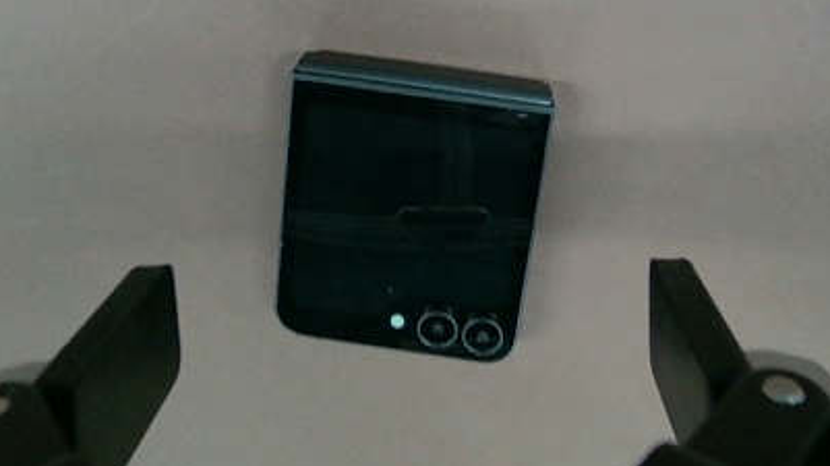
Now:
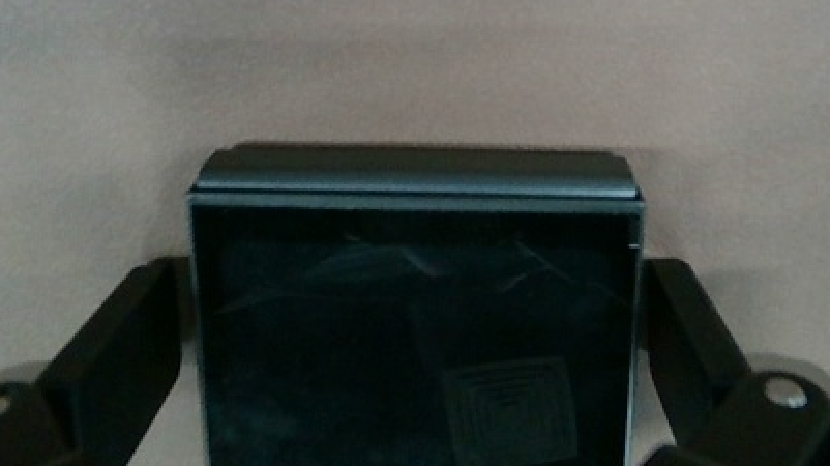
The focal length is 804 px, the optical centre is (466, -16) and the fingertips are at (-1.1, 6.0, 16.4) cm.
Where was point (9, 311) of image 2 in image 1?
[164, 138]
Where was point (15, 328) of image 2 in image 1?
[167, 148]
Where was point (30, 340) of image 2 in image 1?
[174, 155]
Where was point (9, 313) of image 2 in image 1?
[164, 139]
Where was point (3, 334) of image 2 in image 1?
[159, 151]
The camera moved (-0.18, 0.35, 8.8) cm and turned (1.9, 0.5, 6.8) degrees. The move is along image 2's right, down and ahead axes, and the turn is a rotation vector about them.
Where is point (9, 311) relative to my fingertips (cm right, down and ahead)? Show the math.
Same point in image 1: (164, 138)
Lens distortion: small
Without the rotation = (164, 138) rotated by (-1.9, -0.5, -6.8) degrees = (176, 202)
Disparity in x = 176 - 9 = 167 px
Pixels from centre = 176 - 466 = -290 px
Depth = (focal length * move right - pixels from centre * move ahead) / disparity = (804 * (-0.18) - (-290) * 8.8) / 167 = (-144.72 - (-2552)) / 167 = 2407.28 / 167 = 14.4 cm
Right of the camera = (x - centre x) * depth / focal length = (9 - 466) * 14.4 / 804 = -8.2 cm
Down from the camera = (y - centre y) * depth / focal length = (311 - (-16)) * 14.4 / 804 = 5.9 cm
From the fingertips = (right, down, depth) - fingertips = (-8.2, 5.9, 14.4) - (-1.1, 6.0, 16.4) = (-7.1, -0.1, -2.0) cm
Between the fingers? no
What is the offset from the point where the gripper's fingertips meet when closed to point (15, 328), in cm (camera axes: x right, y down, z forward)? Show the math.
Same point in image 1: (167, 148)
Lens distortion: small
Without the rotation = (167, 148) rotated by (-1.9, -0.5, -6.8) degrees = (180, 212)
Disparity in x = 180 - 15 = 165 px
Pixels from centre = 180 - 466 = -286 px
Depth = (focal length * move right - pixels from centre * move ahead) / disparity = (804 * (-0.18) - (-286) * 8.8) / 165 = (-144.72 - (-2516.8)) / 165 = 2372.08 / 165 = 14.4 cm
Right of the camera = (x - centre x) * depth / focal length = (15 - 466) * 14.4 / 804 = -8.1 cm
Down from the camera = (y - centre y) * depth / focal length = (328 - (-16)) * 14.4 / 804 = 6.2 cm
From the fingertips = (right, down, depth) - fingertips = (-8.1, 6.2, 14.4) - (-1.1, 6.0, 16.4) = (-7.0, 0.2, -2.0) cm
Between the fingers? no
